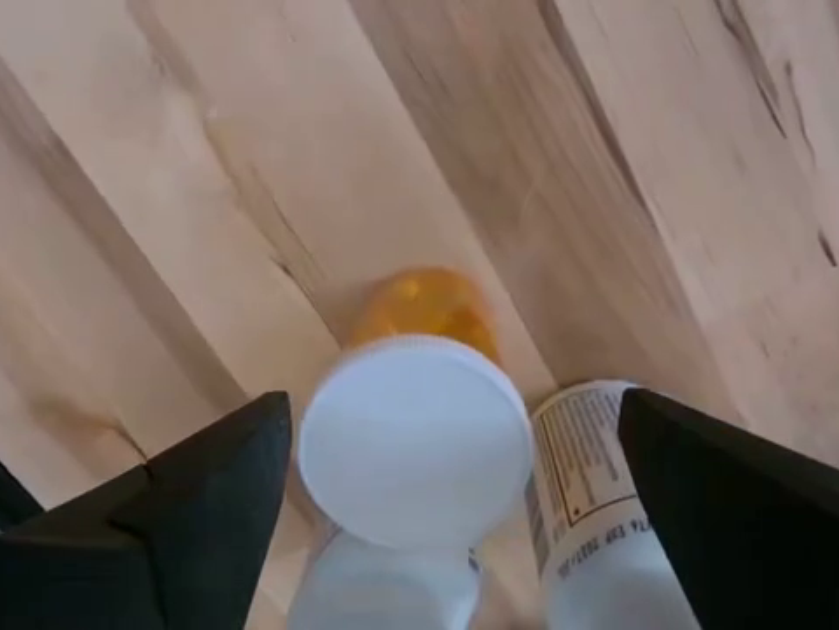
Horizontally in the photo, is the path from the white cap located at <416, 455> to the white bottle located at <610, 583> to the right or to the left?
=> Right
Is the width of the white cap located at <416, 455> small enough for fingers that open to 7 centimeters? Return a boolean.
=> True
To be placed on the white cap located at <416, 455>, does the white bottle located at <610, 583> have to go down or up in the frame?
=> Up
